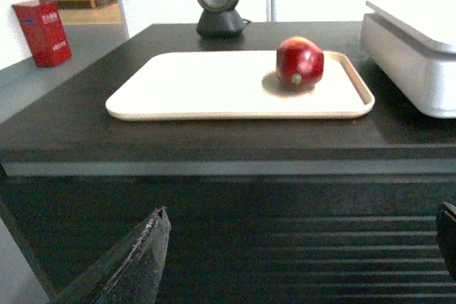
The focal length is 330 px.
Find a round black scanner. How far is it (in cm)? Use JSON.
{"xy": [219, 12], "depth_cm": 67.8}
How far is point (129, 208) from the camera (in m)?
0.349
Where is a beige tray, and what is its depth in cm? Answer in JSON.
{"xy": [239, 86], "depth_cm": 44.5}
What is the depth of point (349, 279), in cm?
38.6
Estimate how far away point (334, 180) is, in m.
0.327
